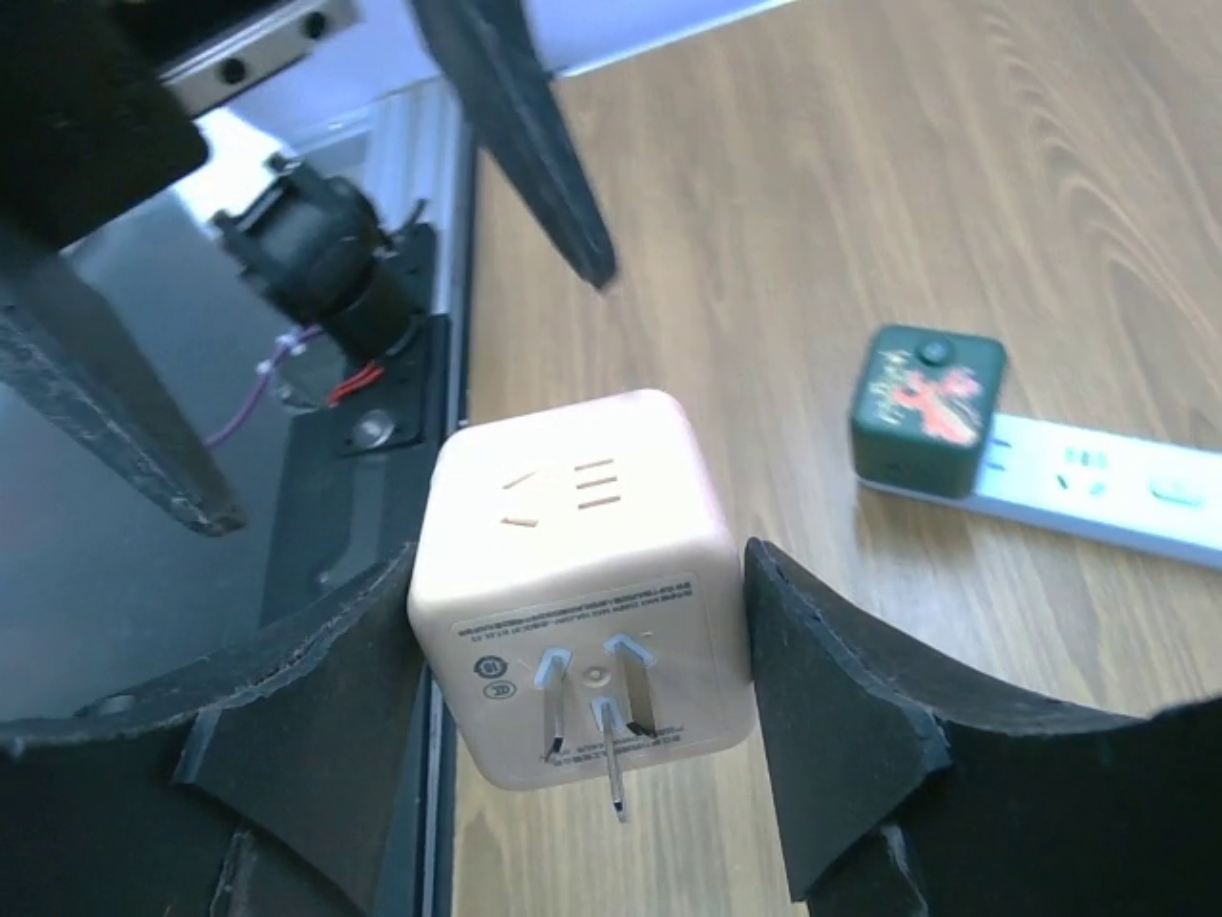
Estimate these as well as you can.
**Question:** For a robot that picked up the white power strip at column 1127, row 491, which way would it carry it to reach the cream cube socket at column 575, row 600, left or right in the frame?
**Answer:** left

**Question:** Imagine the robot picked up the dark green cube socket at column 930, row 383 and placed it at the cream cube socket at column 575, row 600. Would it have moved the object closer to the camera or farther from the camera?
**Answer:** closer

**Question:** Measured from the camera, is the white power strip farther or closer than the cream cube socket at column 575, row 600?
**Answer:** farther

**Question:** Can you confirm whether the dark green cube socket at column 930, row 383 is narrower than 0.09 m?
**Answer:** yes

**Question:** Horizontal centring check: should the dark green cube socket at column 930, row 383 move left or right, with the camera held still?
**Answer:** left

